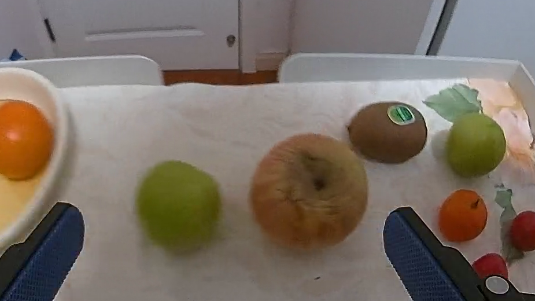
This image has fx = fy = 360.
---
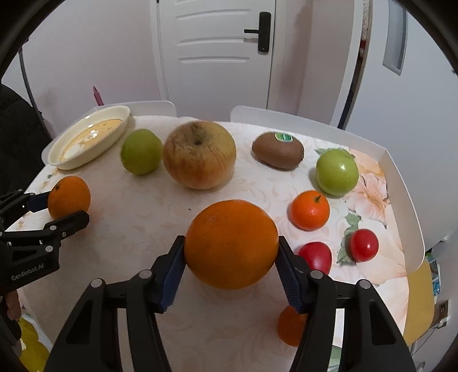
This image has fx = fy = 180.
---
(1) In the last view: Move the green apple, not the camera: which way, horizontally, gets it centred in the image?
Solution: Left.
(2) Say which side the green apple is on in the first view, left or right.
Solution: Left.
